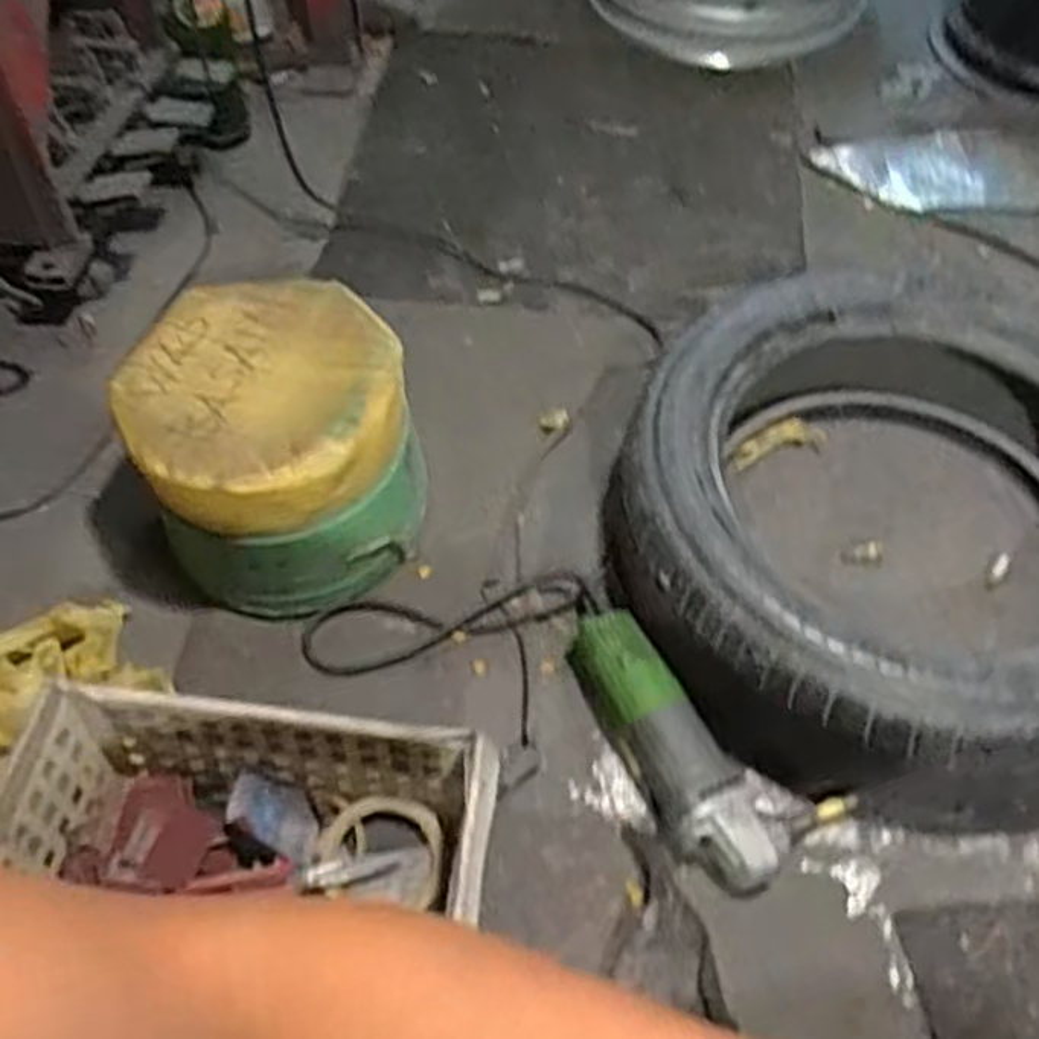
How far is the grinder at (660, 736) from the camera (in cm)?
81.8
